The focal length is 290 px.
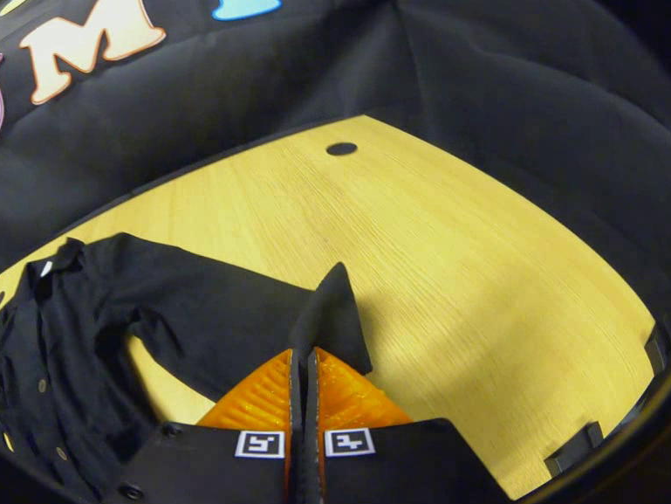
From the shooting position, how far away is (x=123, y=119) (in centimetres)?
44.2

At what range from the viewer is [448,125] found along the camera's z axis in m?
0.734

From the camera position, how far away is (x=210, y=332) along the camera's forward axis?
23.9cm

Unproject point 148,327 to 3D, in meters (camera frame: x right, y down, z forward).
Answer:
(-0.185, 0.086, 0.236)

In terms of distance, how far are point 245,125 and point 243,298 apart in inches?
21.53

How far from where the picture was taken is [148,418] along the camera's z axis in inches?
6.41

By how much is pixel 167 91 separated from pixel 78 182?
12.93 inches

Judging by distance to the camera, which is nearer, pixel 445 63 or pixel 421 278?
pixel 421 278

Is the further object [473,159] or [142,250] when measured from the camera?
[473,159]

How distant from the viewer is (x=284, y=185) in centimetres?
40.5

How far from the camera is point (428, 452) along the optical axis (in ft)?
0.184

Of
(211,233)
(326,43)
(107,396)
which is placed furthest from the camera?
(326,43)

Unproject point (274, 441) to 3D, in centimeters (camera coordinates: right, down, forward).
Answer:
(-1.5, 6.0, 6.2)

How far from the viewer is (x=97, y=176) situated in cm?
48.2

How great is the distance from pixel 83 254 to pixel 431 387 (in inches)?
18.98

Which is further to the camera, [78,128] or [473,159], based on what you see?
[473,159]

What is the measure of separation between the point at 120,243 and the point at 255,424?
0.378 meters

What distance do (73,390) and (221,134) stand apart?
0.651 metres

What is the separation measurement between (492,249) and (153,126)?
68.9 centimetres

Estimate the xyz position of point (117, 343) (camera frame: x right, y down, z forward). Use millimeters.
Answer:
(-220, 108, 218)

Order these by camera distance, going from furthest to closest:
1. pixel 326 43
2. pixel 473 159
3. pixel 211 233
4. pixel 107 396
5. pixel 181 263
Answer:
pixel 473 159
pixel 326 43
pixel 211 233
pixel 181 263
pixel 107 396

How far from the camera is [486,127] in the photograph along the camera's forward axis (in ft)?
2.076

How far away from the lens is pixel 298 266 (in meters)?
0.288
